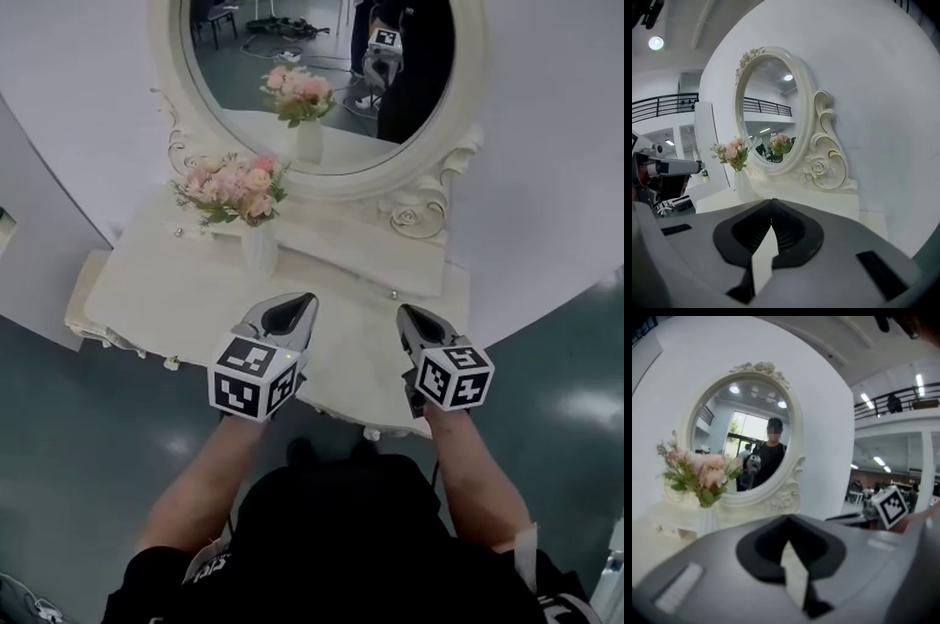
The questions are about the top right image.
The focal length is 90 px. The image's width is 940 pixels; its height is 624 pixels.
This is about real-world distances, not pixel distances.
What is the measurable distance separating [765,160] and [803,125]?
1.066 ft

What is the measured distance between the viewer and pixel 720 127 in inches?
34.73

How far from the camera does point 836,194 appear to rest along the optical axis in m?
0.277

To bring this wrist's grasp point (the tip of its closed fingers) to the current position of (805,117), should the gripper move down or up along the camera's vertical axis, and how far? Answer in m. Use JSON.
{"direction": "up", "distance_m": 0.169}

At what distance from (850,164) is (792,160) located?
200 millimetres

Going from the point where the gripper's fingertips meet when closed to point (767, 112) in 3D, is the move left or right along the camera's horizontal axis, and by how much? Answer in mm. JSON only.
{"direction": "left", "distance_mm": 78}

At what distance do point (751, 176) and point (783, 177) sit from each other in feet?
0.975

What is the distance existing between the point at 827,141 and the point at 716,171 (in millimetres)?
1339

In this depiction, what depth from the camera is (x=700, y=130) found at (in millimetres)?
876

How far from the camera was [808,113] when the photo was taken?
0.268 meters

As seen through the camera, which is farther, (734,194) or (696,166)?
(734,194)

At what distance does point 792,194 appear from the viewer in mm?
339

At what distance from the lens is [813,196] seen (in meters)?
0.302

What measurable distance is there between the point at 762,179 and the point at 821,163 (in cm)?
37.1

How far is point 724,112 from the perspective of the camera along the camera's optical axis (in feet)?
2.358

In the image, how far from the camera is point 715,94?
83.3 centimetres

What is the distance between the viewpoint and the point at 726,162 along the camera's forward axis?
33.5cm

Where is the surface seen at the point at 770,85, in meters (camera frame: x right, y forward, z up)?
(-0.068, 0.398, 0.351)

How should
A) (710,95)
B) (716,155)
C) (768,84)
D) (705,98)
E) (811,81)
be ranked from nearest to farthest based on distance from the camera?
(811,81) → (716,155) → (768,84) → (710,95) → (705,98)

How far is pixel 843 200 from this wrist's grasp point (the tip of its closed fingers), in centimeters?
25.8

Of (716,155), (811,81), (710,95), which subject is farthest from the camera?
(710,95)

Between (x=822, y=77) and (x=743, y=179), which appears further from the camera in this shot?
(x=743, y=179)

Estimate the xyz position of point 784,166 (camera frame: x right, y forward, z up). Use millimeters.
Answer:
(-6, 376, -54)

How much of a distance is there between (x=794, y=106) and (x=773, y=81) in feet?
0.626

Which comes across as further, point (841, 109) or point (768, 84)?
point (768, 84)

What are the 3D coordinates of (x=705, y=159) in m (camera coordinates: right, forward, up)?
(-1.049, 0.913, -0.075)

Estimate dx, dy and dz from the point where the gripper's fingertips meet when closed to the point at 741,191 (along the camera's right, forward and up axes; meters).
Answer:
(-0.155, 0.225, -0.102)
